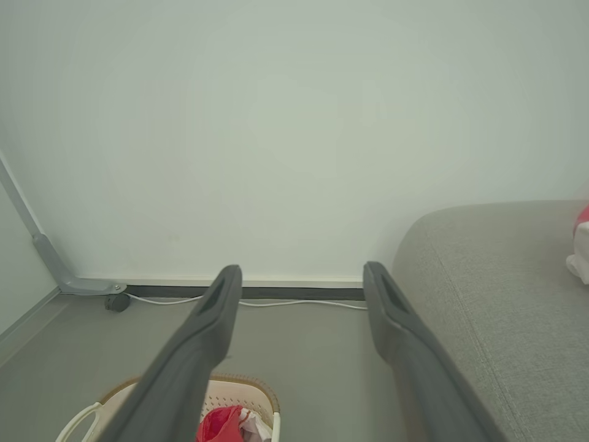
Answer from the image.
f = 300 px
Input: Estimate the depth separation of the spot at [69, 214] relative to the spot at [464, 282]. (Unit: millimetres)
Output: 483
